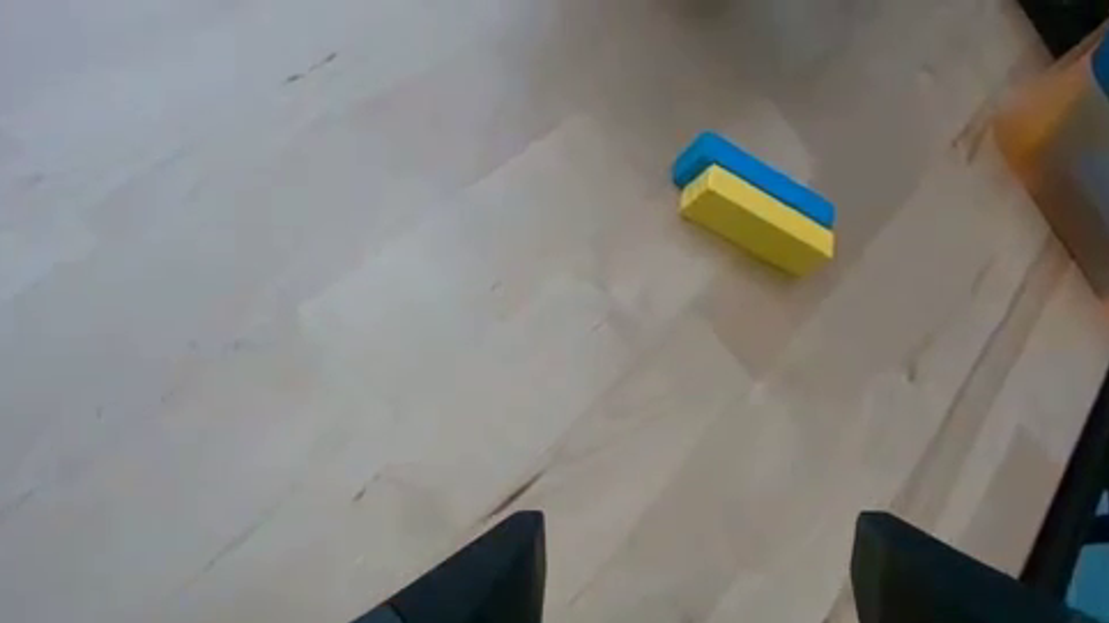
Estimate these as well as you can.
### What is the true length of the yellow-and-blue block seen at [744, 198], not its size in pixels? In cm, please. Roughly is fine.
approximately 8 cm

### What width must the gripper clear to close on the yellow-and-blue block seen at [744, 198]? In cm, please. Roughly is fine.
approximately 4 cm

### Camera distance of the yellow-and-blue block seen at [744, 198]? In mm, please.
approximately 329 mm

